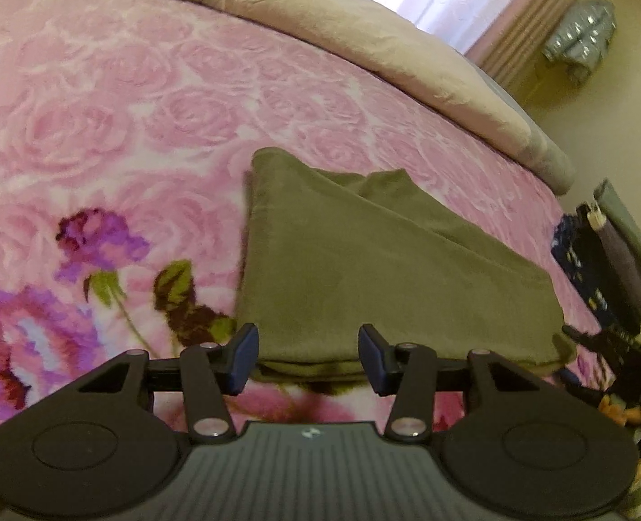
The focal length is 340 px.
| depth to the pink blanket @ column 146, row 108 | 0.259 m |
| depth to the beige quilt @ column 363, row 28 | 0.576 m |
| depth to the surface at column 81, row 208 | 0.176 m |
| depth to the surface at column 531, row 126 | 0.802 m |
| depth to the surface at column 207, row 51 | 0.378 m |
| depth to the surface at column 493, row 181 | 0.617 m |
